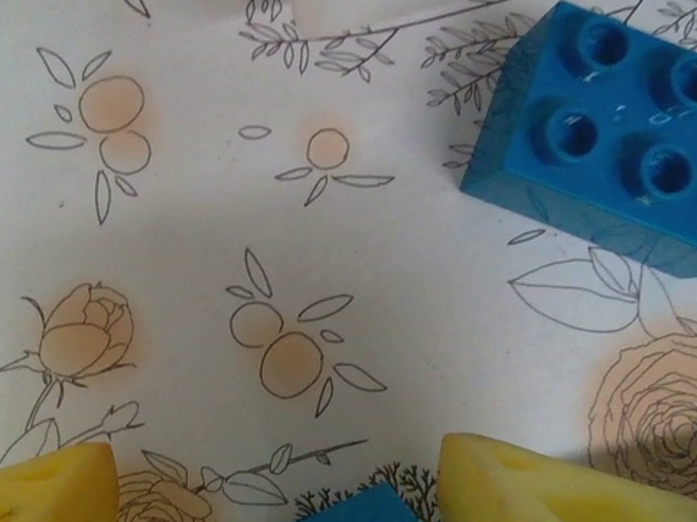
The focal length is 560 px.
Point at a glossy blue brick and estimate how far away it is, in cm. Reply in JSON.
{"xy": [599, 146], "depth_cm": 8.9}
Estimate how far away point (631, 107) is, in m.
0.092
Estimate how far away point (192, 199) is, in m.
0.108
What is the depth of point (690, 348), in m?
0.109
